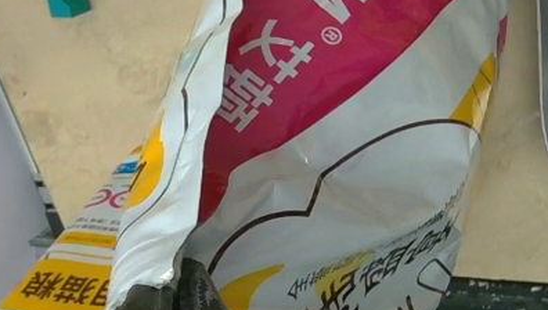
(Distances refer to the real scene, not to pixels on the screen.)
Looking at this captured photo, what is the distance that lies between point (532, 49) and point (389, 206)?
0.208 metres

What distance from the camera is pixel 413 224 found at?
0.696 feet

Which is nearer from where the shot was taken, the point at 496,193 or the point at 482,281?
the point at 496,193

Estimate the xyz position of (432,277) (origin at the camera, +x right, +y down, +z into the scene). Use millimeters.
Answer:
(62, 50, 250)

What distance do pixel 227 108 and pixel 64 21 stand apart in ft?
1.334

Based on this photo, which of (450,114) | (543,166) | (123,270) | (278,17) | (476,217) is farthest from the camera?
(476,217)

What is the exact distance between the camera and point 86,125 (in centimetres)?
56.7

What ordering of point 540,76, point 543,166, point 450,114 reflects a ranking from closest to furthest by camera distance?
1. point 450,114
2. point 540,76
3. point 543,166

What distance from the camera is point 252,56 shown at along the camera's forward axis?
7.18 inches

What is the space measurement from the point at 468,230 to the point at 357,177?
0.854 ft

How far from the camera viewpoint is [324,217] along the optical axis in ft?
0.594

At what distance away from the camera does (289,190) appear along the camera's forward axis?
0.174 m

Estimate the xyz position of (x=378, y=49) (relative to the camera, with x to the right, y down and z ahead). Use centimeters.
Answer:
(3.2, -3.3, 20.2)

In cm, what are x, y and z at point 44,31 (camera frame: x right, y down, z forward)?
(-21.2, -11.5, 54.0)

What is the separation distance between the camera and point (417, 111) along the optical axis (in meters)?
0.216

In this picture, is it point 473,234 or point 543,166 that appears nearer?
point 543,166

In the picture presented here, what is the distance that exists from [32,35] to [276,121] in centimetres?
44.5

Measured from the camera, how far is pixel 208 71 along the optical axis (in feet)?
0.531

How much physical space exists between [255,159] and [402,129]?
0.064 m

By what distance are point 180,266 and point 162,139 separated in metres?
0.039

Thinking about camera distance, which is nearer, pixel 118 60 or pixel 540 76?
pixel 540 76

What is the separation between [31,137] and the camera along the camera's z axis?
61.7 cm

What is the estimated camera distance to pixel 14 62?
0.578 meters
